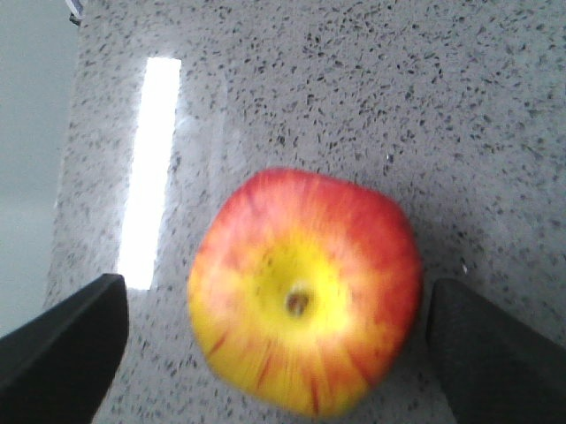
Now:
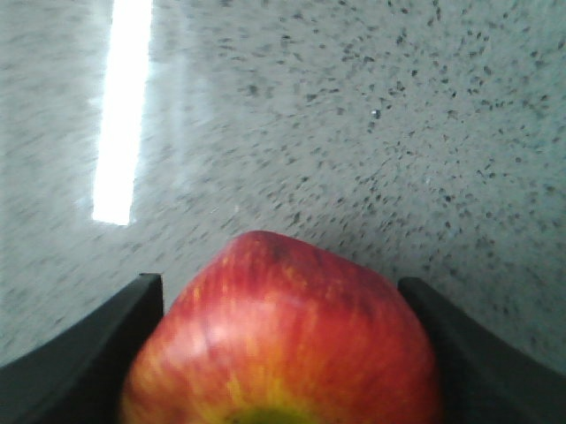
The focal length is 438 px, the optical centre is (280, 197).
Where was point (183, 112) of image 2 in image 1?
[220, 161]
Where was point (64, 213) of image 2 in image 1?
[108, 253]
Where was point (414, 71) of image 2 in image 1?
[426, 122]
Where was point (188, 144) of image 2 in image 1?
[224, 189]
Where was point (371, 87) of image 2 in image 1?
[385, 135]
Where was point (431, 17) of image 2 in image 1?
[439, 76]
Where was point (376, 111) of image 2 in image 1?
[390, 156]
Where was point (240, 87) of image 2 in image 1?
[270, 138]
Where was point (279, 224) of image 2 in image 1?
hidden
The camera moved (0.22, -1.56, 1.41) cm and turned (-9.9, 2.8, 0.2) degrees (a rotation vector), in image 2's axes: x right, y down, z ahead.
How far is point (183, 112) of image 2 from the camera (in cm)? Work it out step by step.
Match in image 1: (220, 161)
Lens distortion: small
With the camera's turn undone = (220, 161) rotated by (9.9, -2.8, -0.2) degrees = (196, 83)
Shift in y = 83 - 112 = -29 px
Pixels from centre = 83 - 197 = -114 px
Depth = (focal length × move down - pixels from centre × move ahead) / shift = (438 × (-1.56) - (-114) × 1.41) / (-29) = (-683.28 - (-160.74)) / (-29) = -522.54 / (-29) = 18.0 cm
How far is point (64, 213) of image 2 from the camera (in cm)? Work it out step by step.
Match in image 1: (108, 253)
Lens distortion: small
With the camera's turn undone = (108, 253) rotated by (9.9, -2.8, -0.2) degrees = (84, 178)
Shift in y = 178 - 213 = -35 px
Pixels from centre = 178 - 197 = -19 px
Depth = (focal length × move down - pixels from centre × move ahead) / shift = (438 × (-1.56) - (-19) × 1.41) / (-35) = (-683.28 - (-26.79)) / (-35) = -656.49 / (-35) = 18.8 cm
